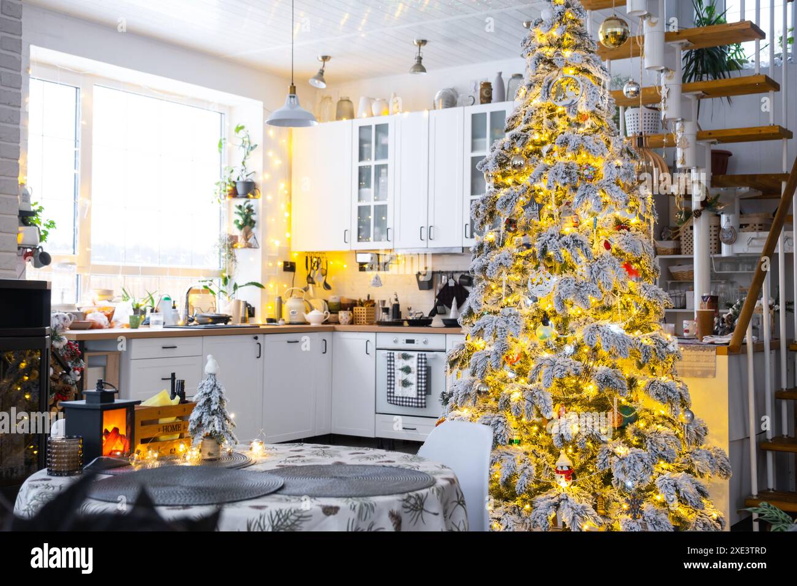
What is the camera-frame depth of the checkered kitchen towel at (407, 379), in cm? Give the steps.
Edge pixels: (407, 352), (407, 407)
Actual span parallel to the image plane ~ 38.3 cm
Apparent span = 407 - 352 = 55 px
Focal length ~ 830 px
Distance from the camera = focal length * actual span / apparent span = 830 * 38.3 / 55 = 578.0 cm
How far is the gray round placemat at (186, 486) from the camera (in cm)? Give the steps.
Edge pixels: (92, 485), (282, 485)
Actual span parallel to the image plane ~ 37.8 cm
Apparent span = 282 - 92 = 190 px
Distance from the camera = focal length * actual span / apparent span = 830 * 37.8 / 190 = 165.1 cm
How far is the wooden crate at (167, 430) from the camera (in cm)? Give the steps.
Edge pixels: (133, 437), (190, 437)
Actual span parallel to the image plane ~ 14.0 cm
Apparent span = 190 - 133 = 57 px
Distance from the camera = focal length * actual span / apparent span = 830 * 14.0 / 57 = 203.9 cm
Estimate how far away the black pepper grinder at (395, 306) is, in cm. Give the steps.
Edge pixels: (396, 292), (396, 320)
Actual span parallel to the image plane ~ 21.8 cm
Apparent span = 320 - 292 = 28 px
Distance from the camera = focal length * actual span / apparent span = 830 * 21.8 / 28 = 646.2 cm
